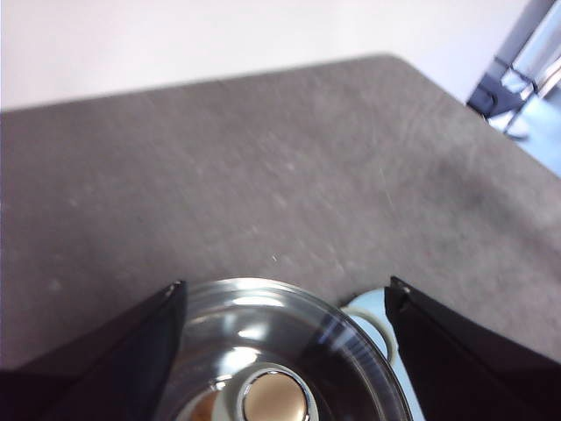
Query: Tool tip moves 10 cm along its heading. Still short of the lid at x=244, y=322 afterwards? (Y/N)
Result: Y
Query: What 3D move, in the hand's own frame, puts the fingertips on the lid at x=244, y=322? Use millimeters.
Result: 39 left; 151 down; 190 forward
